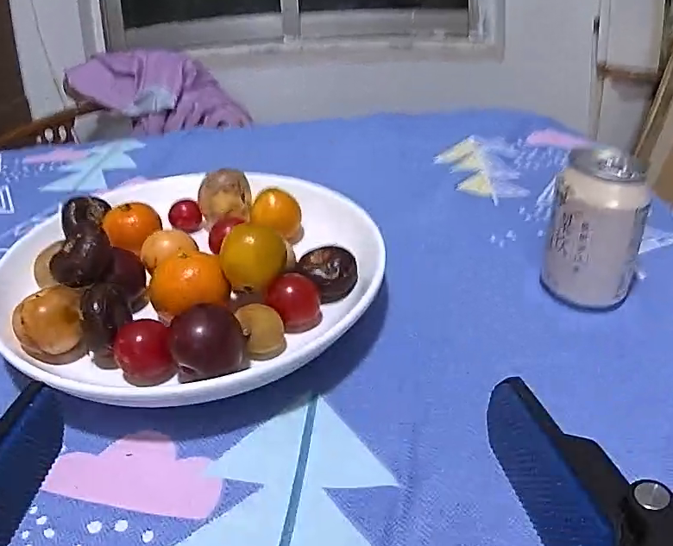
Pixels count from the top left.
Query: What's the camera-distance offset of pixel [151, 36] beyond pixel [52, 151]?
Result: 80.4 centimeters
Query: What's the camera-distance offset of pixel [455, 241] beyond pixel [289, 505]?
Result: 18.6 centimeters
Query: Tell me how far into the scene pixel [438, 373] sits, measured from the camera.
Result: 28.3 centimeters
